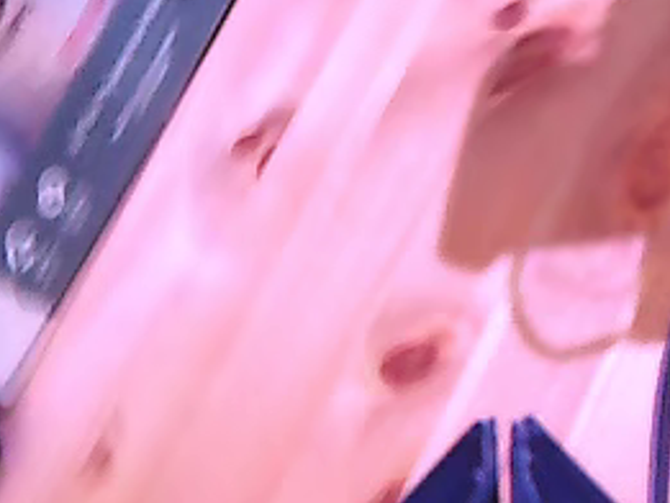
(1) Find the real distance, not the image one, between the spot at pixel (8, 332) and the spot at pixel (581, 309). Tell me briefly.
Solution: Roughly 24.9 cm.
(2) What is the distance between the camera and the spot at pixel (8, 219)? Tell me briefly.
Solution: Looks like 49.5 cm.
(3) which is deeper the spot at pixel (581, 309) or the spot at pixel (8, 332)
Answer in a sentence.
Solution: The spot at pixel (8, 332) is farther.
(4) What depth would a depth sensor at the camera report for the spot at pixel (396, 150)? Tell me briefly.
Solution: Roughly 45.8 cm.
(5) The spot at pixel (578, 334) closer than 80 cm to the lens?
Solution: Yes
